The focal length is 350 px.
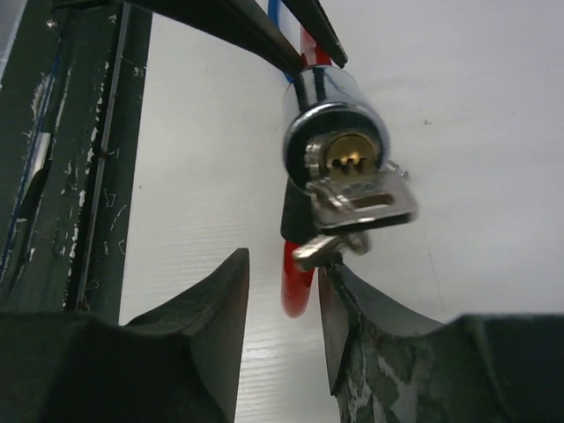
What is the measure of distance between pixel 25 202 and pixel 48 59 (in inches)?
7.11

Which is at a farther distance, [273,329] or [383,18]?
[383,18]

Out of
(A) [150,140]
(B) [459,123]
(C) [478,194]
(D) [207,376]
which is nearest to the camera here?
(D) [207,376]

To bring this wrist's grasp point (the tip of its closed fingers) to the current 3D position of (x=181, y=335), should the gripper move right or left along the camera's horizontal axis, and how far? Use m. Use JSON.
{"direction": "left", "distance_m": 0.016}

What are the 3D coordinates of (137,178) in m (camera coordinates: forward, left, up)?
(0.310, 0.133, 0.034)

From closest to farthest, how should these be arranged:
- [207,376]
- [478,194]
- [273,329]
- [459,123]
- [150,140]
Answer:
[207,376] → [273,329] → [478,194] → [459,123] → [150,140]

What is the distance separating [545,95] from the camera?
11.80 inches

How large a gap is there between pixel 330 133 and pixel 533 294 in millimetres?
237

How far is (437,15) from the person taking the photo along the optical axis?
35.1 centimetres

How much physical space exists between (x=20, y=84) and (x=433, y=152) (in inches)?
16.84

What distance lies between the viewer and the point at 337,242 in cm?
8.9

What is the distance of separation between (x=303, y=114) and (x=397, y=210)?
0.03 meters

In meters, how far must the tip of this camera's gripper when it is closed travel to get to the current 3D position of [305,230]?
0.04

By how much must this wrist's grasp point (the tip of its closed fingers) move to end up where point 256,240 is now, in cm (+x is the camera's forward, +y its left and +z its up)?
(12.5, 2.2, -0.1)

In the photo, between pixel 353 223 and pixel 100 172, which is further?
pixel 100 172

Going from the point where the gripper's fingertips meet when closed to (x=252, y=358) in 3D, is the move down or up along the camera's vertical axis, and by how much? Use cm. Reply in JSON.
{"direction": "down", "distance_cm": 8.1}

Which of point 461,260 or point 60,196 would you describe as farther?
point 60,196

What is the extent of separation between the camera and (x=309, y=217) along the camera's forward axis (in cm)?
10.9

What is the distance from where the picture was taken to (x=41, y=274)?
0.28 meters

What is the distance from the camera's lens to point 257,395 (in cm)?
23.0

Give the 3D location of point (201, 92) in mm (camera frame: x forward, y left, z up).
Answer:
(343, 84, 123)

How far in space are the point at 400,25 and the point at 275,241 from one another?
0.26 m

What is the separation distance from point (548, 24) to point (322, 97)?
0.38 meters

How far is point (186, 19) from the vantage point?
4.63 inches

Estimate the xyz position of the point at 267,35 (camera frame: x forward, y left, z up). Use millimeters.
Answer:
(136, 7, 71)

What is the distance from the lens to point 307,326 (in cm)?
24.4

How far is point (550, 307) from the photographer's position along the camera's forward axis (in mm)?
233
